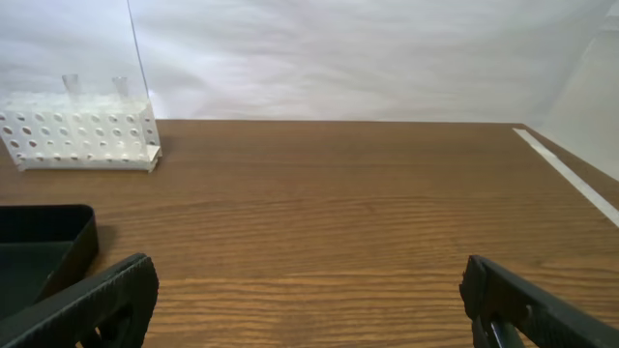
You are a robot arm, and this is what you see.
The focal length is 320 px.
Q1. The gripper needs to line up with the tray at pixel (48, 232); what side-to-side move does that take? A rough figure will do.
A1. Left: 274 mm.

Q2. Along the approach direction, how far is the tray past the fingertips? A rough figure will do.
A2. About 147 mm.

